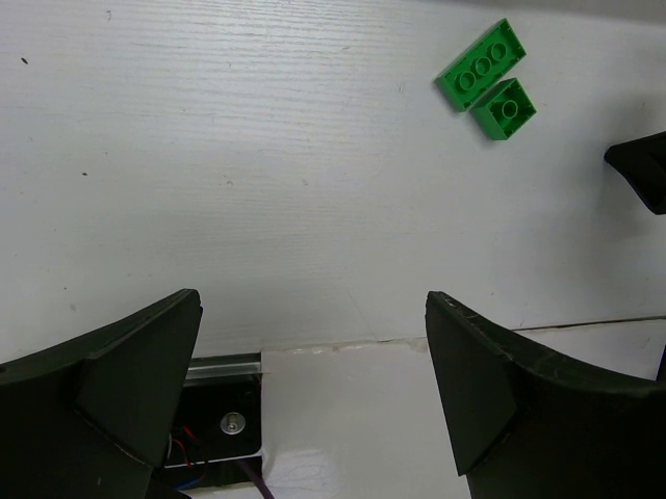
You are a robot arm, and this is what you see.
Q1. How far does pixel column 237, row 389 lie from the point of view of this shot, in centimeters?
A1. 32.3 cm

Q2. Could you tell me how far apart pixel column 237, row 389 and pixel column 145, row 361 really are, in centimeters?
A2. 23.1 cm

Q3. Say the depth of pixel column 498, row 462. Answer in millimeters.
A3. 86 mm

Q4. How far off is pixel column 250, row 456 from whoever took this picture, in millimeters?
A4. 342 mm

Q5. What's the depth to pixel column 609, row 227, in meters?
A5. 0.371 m

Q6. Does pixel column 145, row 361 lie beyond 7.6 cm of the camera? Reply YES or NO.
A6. YES

